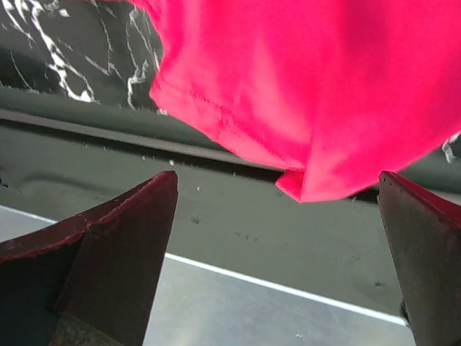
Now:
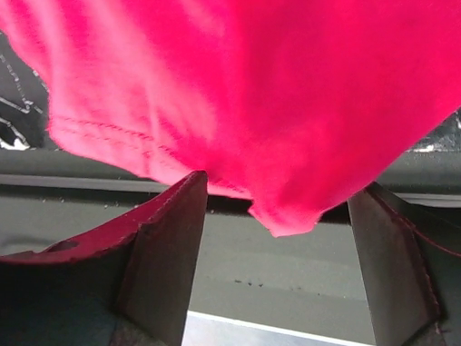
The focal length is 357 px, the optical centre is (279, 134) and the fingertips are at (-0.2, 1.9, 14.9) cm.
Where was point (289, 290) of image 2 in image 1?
[278, 245]
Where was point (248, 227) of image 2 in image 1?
[260, 191]
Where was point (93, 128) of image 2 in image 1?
[190, 96]
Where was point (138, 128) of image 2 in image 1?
[222, 103]
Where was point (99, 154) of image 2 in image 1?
[185, 116]
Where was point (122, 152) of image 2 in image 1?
[204, 118]
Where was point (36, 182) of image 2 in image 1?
[82, 130]
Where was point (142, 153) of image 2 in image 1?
[218, 121]
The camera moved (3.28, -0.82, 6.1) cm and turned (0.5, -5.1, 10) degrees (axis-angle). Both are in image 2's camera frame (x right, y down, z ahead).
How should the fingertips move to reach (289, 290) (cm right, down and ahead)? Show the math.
Match in image 1: (278, 245)
Lens distortion: small
Without the rotation = (278, 245) rotated by (-0.5, 5.1, -10) degrees = (330, 245)
Parallax in y = 245 - 290 = -45 px
Pixels from centre = 245 - 134 = 111 px
Depth = (focal length * move down - pixels from centre * move ahead) / parallax = (357 * (-0.82) - 111 * 6.1) / (-45) = (-292.74 - 677.1) / (-45) = -969.84 / (-45) = 21.6 cm
Right of the camera = (x - centre x) * depth / focal length = (289 - 279) * 21.6 / 357 = 0.6 cm
Down from the camera = (y - centre y) * depth / focal length = (290 - 134) * 21.6 / 357 = 9.4 cm
Offset = (right, down, depth) - fingertips = (0.6, 9.4, 21.6) - (-0.2, 1.9, 14.9) = (0.8, 7.5, 6.7) cm
Would the fingertips close on that exact spot? no
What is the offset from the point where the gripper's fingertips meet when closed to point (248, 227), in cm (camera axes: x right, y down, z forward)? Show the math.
Match in image 1: (260, 191)
Lens distortion: small
Without the rotation = (260, 191) rotated by (-0.5, 5.1, -10) degrees = (302, 194)
Parallax in x = 302 - 248 = 54 px
Pixels from centre = 302 - 279 = 23 px
Depth = (focal length * move right - pixels from centre * move ahead) / parallax = (357 * 3.28 - 23 * 6.1) / 54 = (1170.96 - 140.3) / 54 = 1030.66 / 54 = 19.1 cm
Right of the camera = (x - centre x) * depth / focal length = (248 - 279) * 19.1 / 357 = -1.7 cm
Down from the camera = (y - centre y) * depth / focal length = (227 - 134) * 19.1 / 357 = 5.0 cm
Offset = (right, down, depth) - fingertips = (-1.7, 5.0, 19.1) - (-0.2, 1.9, 14.9) = (-1.5, 3.1, 4.2) cm
Would the fingertips close on that exact spot? no
